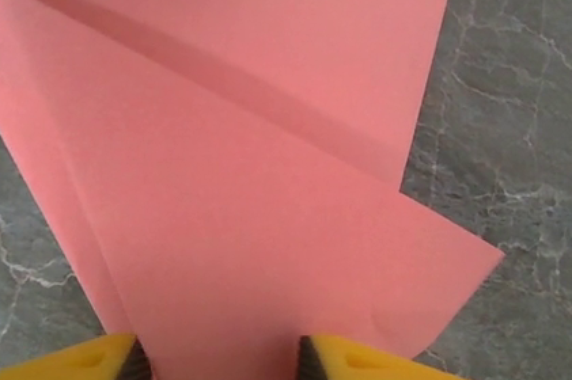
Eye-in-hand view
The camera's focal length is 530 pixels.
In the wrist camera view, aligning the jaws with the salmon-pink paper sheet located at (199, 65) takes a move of 0.2 inches to the left and 1.6 inches up.
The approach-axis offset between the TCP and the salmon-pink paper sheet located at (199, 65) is 1.6 inches.
